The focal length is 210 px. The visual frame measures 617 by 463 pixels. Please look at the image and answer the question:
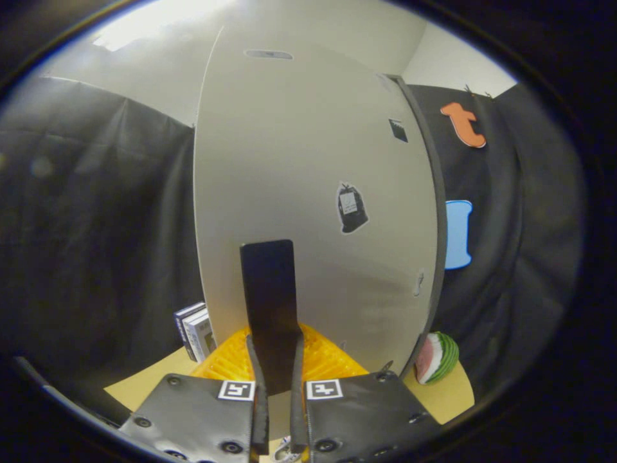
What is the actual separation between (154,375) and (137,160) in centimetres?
95.7

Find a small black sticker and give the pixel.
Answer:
[351,208]

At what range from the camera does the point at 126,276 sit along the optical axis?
54.5 cm

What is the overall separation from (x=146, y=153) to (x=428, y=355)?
1374mm

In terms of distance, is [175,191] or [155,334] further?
[175,191]

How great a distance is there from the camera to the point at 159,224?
72.0cm

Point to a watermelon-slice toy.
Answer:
(437,357)

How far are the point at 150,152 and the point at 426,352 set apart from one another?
1386 mm

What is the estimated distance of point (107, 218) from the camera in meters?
0.49

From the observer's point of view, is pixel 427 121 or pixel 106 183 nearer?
pixel 106 183

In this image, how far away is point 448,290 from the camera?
707 mm

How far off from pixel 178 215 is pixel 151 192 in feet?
0.61

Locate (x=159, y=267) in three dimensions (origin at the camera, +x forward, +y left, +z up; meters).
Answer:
(0.695, 0.604, -0.168)

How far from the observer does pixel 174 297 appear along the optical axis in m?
0.73

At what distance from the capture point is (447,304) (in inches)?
28.09

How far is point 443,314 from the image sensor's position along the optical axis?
28.47 inches

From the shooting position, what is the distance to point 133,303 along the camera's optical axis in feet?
1.79

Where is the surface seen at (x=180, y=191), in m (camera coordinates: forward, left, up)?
(0.842, 0.593, 0.226)

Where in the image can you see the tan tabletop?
(153, 379)

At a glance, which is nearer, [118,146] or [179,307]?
[118,146]
